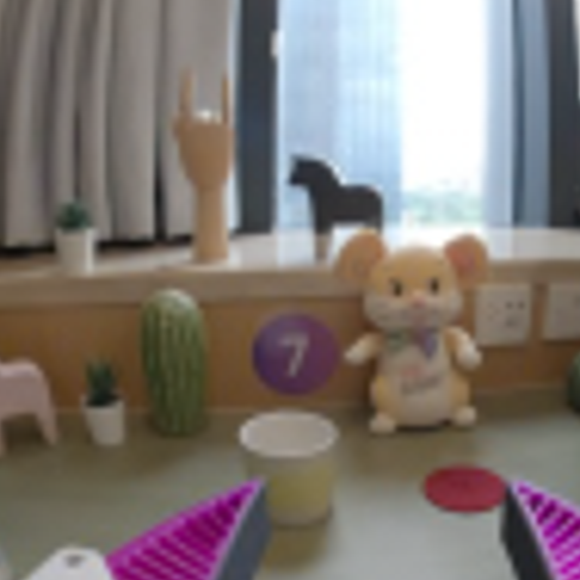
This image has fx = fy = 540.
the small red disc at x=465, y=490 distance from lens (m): 0.519
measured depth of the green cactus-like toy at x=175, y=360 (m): 0.646
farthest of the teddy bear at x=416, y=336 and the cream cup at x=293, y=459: teddy bear
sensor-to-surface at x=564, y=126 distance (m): 1.202
